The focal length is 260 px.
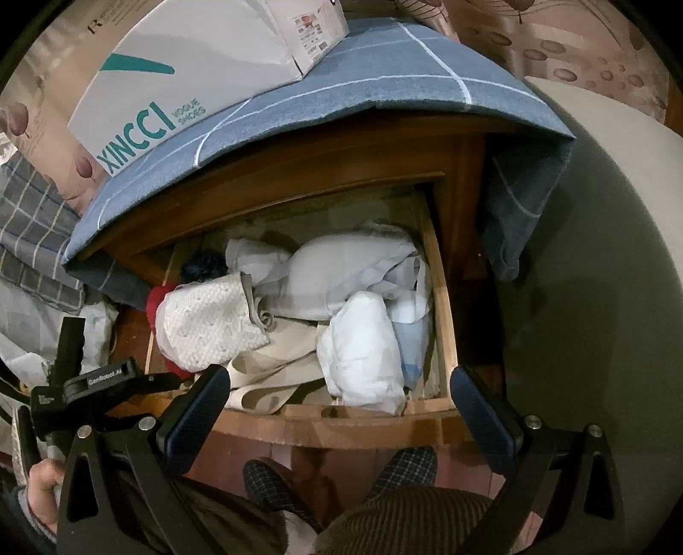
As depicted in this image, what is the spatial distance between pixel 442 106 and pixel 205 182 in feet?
0.470

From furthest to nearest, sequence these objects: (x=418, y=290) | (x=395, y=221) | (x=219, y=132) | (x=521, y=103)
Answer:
(x=395, y=221) > (x=418, y=290) > (x=219, y=132) > (x=521, y=103)

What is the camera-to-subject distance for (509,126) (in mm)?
93

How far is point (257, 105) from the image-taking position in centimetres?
12.0

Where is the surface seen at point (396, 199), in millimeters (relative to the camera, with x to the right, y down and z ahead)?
(78, -124, 344)

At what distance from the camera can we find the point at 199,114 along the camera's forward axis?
0.478 ft

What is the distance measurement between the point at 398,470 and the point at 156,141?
0.565 m

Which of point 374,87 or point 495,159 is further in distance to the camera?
point 495,159

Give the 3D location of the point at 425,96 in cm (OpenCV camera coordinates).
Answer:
(3.3, -7.4, 7.8)

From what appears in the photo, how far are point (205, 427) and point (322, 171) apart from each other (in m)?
0.169

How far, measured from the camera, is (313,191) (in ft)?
0.633

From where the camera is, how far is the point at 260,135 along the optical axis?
9.5 cm

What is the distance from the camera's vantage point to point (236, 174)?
143 mm

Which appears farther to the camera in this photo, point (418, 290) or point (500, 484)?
point (500, 484)

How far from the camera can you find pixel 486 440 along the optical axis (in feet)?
0.224

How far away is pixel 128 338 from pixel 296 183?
105.5cm

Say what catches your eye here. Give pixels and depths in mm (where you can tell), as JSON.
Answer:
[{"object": "white shoe box", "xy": [170, 85]}, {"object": "cream garment", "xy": [273, 367]}, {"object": "blue checked cloth", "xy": [362, 85], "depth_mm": 86}, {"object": "wooden drawer", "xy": [362, 422]}]

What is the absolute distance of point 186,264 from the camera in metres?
0.353
